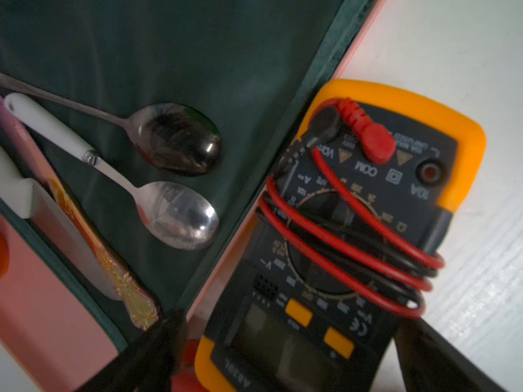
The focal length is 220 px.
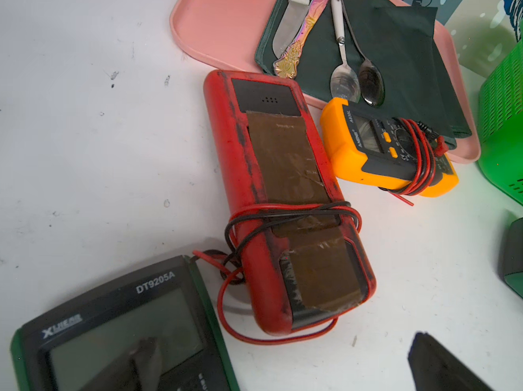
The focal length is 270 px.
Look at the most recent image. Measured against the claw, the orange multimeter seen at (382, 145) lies right.
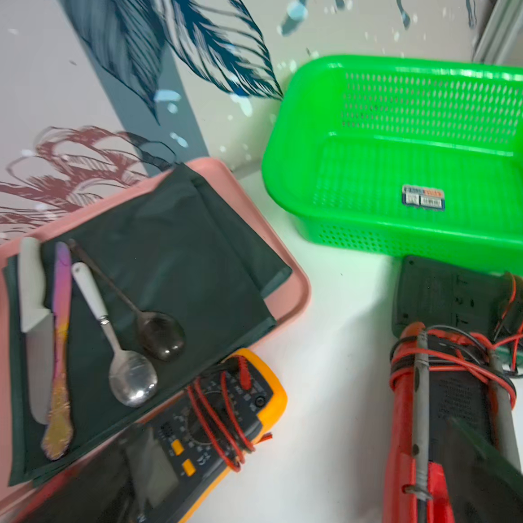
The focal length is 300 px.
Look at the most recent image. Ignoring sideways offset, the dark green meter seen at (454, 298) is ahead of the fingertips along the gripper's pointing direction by 18.9 cm.
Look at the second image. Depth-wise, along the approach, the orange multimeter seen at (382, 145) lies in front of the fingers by 15.9 cm.
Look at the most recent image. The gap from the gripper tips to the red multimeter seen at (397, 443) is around 14.1 cm.
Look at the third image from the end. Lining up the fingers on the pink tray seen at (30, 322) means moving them 21.8 cm left and 8.8 cm down.
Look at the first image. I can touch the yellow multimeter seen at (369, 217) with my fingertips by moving 2.7 cm right, 4.7 cm up and 0.0 cm back.
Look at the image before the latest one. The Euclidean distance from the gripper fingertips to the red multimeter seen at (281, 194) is 9.6 cm.
